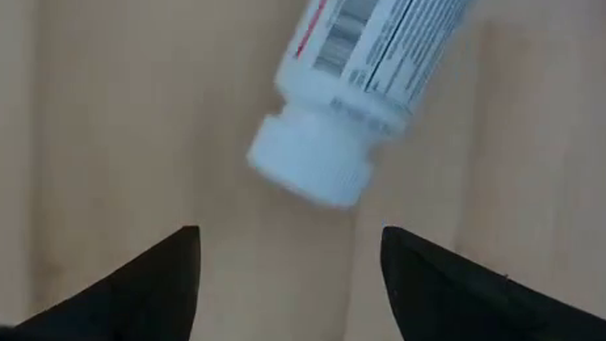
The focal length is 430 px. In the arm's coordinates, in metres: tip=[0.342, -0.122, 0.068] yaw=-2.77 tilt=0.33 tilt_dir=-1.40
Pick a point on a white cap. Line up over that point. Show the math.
White cap: pixel (306, 154)
Going straight down, the gripper lands at: (271, 215)
Offset right in the picture ≈ 0.008 m
Offset up in the picture ≈ 0.025 m
Picture right, in the arm's axes = (cos(yaw), sin(yaw)) = (cos(-2.77), sin(-2.77)) = (-0.932, -0.363)
Picture up, in the arm's axes = (-sin(yaw), cos(yaw)) = (0.363, -0.932)
Move = offset right * picture right + offset up * picture up = 0.008 * (-0.932, -0.363) + 0.025 * (0.363, -0.932) = (0.002, -0.026) m
Goal = tip + move = (0.342, -0.122) + (0.002, -0.026) = (0.344, -0.148) m
Length of the move = sqrt(0.002^2 + (-0.026)^2) = 0.026 m
Lined up to begin with (within 0.02 m)? 0.026 >= 0.02, so no
